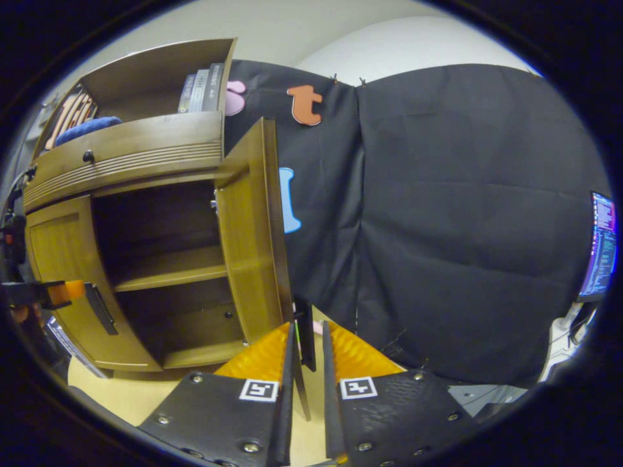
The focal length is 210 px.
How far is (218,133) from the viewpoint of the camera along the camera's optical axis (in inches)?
13.02

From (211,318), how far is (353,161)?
0.989m

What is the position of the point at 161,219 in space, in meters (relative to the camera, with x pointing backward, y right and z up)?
(-0.540, -0.474, 0.054)

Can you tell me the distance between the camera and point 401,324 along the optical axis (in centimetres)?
90.6

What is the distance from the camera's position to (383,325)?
3.389 feet

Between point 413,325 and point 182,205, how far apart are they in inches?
44.48

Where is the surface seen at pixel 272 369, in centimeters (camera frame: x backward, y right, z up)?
(-8.0, -1.8, -7.4)

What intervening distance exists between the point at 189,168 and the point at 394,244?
2.776 ft

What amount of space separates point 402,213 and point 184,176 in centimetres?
80.2

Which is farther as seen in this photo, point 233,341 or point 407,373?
point 233,341

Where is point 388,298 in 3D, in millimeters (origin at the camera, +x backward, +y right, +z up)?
(-983, 401, -380)

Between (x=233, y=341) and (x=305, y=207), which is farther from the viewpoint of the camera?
(x=305, y=207)

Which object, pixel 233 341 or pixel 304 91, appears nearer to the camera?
pixel 233 341

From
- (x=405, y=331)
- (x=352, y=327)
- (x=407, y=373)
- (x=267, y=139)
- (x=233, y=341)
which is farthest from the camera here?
(x=352, y=327)

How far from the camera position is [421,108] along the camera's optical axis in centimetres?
62.7

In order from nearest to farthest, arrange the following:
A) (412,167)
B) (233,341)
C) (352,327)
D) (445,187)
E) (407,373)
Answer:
(407,373) → (233,341) → (445,187) → (412,167) → (352,327)

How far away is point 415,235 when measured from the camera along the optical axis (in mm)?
790

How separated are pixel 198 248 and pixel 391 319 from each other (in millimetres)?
1004

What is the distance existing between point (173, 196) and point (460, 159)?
0.987 metres

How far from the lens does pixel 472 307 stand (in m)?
0.590

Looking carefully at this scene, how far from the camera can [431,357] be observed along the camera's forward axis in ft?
2.424

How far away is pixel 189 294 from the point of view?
0.651 meters

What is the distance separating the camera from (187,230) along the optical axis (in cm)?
59.2
